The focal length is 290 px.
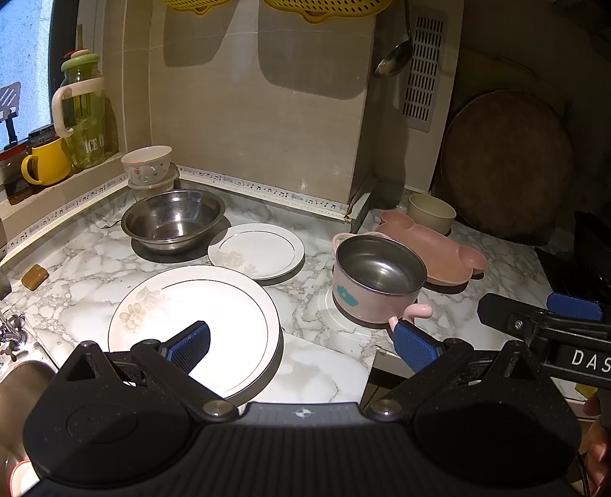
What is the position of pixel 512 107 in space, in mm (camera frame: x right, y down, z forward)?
(469, -326, 442)

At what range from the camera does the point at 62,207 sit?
1.366 ft

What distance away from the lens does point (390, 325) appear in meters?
0.344

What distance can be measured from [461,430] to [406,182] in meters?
0.687

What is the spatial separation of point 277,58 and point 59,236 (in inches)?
20.83

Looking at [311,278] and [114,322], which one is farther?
[311,278]

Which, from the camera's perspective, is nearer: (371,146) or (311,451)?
(311,451)

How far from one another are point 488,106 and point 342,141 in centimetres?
37.8

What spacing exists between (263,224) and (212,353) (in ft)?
0.948

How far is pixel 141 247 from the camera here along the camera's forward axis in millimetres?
462

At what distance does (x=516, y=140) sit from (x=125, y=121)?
34.86 inches

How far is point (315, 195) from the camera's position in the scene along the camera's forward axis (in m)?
0.506

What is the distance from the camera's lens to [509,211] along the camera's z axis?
1.899 feet

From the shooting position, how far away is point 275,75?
0.409 meters

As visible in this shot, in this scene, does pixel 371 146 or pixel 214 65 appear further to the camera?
pixel 371 146

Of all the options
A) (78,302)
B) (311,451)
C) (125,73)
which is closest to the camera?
(311,451)

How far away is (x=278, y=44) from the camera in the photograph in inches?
14.72

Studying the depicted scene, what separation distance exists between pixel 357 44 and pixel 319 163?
0.696ft

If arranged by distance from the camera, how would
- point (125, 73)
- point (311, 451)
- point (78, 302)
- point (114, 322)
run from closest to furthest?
point (311, 451) → point (114, 322) → point (78, 302) → point (125, 73)

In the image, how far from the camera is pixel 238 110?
470 millimetres

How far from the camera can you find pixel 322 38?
346mm

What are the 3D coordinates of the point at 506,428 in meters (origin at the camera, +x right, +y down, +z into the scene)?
(0.045, 0.039, 0.042)

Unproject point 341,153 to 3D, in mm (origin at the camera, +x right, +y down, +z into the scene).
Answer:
(64, -164, 444)
